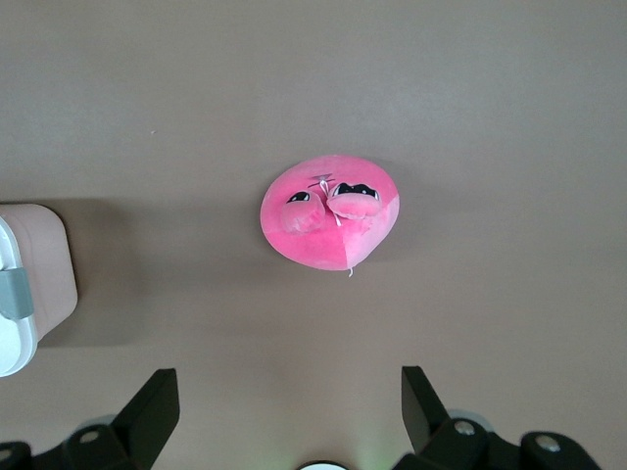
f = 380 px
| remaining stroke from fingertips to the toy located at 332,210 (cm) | 26 |
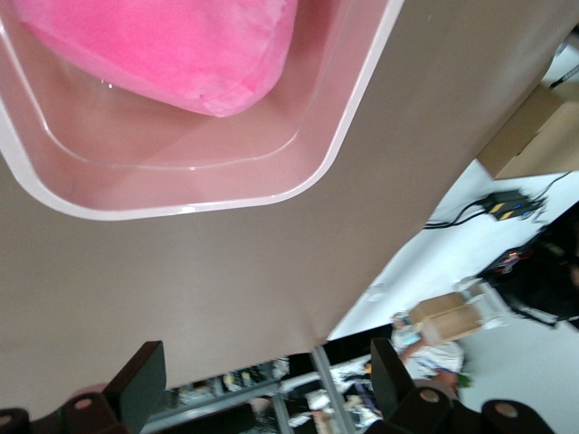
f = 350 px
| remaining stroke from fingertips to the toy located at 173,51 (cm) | 13 |
